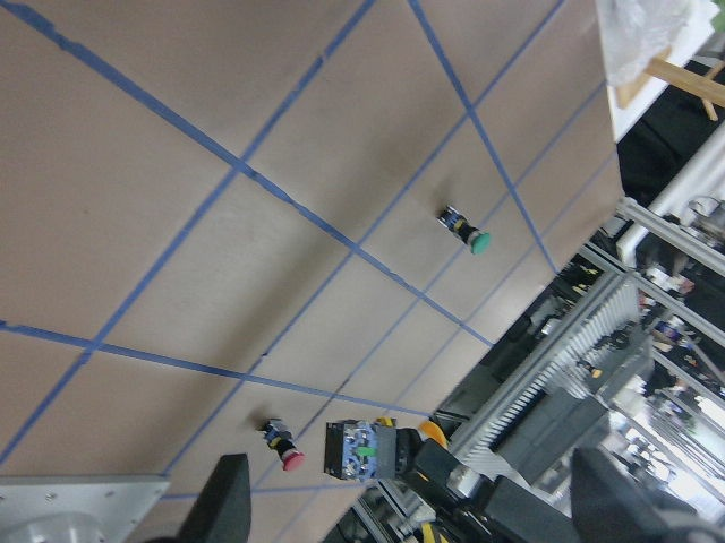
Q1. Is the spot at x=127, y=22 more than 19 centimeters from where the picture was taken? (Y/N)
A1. Y.

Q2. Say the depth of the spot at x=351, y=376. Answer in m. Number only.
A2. 0.752

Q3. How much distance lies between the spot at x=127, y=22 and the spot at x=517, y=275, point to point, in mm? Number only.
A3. 644

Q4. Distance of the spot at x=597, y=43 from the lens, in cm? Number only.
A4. 62.6

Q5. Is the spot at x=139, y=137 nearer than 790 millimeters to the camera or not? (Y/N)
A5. Y.

